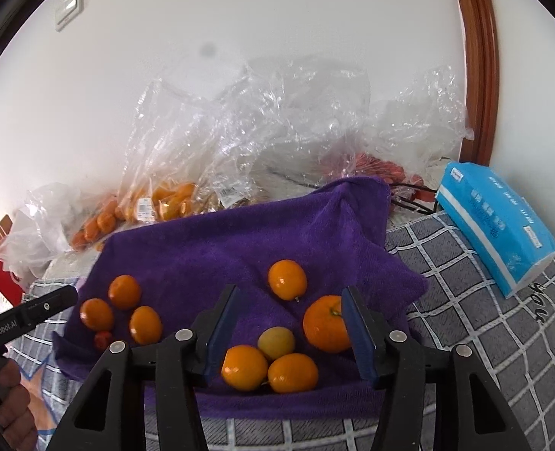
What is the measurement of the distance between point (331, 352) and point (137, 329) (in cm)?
16.5

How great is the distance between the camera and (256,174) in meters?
0.287

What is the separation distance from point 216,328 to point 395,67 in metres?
0.447

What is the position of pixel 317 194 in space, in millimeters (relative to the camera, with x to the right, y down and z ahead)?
(46, -35, 262)

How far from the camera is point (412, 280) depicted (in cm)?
14.2

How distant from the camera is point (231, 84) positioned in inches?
12.67

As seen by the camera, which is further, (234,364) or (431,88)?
(431,88)

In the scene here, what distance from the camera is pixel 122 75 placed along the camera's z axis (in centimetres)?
29.1

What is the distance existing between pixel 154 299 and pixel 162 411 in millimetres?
212

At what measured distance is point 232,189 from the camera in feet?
1.001

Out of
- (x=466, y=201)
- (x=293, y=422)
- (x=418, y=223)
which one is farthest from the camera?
(x=418, y=223)

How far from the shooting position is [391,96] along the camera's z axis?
0.334m

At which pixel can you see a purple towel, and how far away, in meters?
(229, 246), 0.264 meters

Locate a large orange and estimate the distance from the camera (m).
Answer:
(326,328), 0.142 m

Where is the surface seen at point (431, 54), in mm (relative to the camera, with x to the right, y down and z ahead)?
(277, -321, 275)

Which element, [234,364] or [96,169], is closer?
[234,364]

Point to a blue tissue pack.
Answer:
[495,231]

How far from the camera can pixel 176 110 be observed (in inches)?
11.47

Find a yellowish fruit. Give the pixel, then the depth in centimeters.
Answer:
(275,343), 14.8 centimeters

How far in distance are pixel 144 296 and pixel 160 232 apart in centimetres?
8.5

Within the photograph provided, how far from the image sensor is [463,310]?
142 millimetres
